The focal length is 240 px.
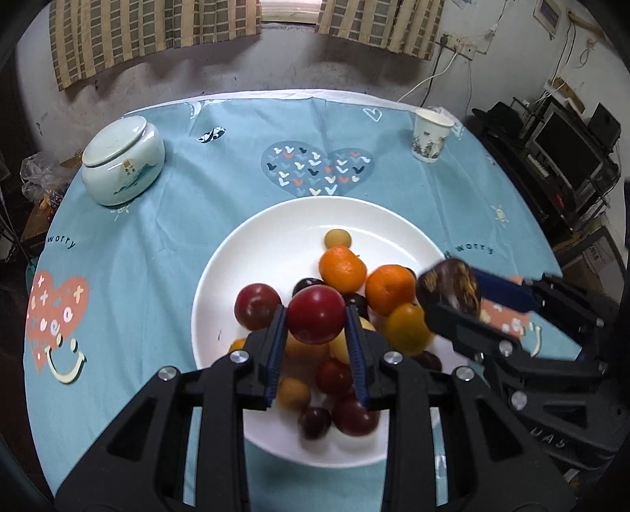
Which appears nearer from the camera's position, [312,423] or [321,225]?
[312,423]

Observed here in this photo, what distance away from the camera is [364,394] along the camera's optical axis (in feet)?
0.225

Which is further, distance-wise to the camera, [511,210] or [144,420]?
[511,210]

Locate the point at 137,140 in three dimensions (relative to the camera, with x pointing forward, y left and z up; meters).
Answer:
(0.221, 0.224, 0.138)

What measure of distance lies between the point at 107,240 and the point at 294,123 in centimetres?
34.2

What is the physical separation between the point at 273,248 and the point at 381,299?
11.3 centimetres

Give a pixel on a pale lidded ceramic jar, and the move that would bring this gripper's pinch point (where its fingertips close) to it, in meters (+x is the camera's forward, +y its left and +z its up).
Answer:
[123,163], offset (0.080, 0.230, 0.139)

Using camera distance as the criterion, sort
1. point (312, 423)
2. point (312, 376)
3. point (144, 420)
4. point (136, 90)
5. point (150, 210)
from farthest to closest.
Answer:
point (136, 90), point (150, 210), point (312, 376), point (312, 423), point (144, 420)

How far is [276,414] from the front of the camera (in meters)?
0.161

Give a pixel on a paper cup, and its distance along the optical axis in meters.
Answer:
(431, 136), 0.335 meters

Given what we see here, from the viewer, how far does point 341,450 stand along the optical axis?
140mm

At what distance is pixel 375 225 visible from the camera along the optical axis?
0.836 ft

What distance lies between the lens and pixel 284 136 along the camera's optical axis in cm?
35.6

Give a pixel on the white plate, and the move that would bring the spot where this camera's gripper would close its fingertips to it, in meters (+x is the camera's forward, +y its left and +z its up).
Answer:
(236, 267), offset (0.083, 0.071, 0.019)

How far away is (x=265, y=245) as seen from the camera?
231 millimetres

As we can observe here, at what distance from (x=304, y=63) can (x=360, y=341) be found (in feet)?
3.282

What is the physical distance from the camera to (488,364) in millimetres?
75

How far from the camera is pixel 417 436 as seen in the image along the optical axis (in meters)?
0.043

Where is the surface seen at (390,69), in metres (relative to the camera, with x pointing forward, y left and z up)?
(0.783, -0.324, 0.765)

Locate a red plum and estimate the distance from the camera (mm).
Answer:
(315,314), 109 mm

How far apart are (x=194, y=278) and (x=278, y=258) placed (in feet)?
0.286
